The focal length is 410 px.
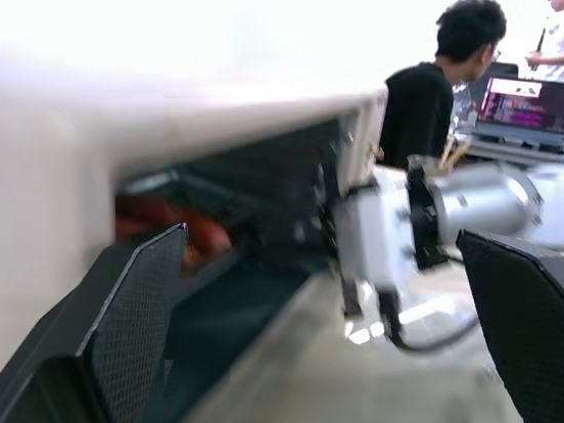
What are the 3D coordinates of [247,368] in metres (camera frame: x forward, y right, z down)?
(0.289, -0.025, 0.113)

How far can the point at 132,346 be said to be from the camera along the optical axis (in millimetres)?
70

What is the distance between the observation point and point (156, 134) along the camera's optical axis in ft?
0.378

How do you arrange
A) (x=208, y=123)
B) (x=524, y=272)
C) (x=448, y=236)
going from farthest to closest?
(x=448, y=236) > (x=208, y=123) > (x=524, y=272)

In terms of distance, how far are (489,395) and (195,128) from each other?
281 millimetres

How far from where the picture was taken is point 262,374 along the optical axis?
0.285 m

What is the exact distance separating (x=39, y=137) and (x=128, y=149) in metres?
0.020

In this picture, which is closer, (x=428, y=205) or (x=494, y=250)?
(x=494, y=250)

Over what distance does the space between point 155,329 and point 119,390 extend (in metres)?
0.015

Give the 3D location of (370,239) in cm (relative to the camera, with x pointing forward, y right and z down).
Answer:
(23.3, 5.1, 1.6)

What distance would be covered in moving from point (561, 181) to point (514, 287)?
0.232m

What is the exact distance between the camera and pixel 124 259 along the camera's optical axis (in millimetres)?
74

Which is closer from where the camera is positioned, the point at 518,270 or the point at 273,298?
the point at 518,270

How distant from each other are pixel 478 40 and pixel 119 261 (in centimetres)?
115.4

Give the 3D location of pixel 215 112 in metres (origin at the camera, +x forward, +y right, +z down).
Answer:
(0.138, -0.023, -0.034)

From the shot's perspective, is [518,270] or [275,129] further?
[275,129]

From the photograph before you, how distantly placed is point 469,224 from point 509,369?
0.187 metres

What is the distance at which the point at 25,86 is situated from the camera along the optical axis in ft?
0.331

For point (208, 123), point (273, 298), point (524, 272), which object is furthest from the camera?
point (273, 298)

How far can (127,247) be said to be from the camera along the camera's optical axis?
8.0 centimetres

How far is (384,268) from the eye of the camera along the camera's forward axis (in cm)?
23.0

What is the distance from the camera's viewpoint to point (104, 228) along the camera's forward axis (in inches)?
4.06

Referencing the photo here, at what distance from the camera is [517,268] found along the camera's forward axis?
7.7 centimetres
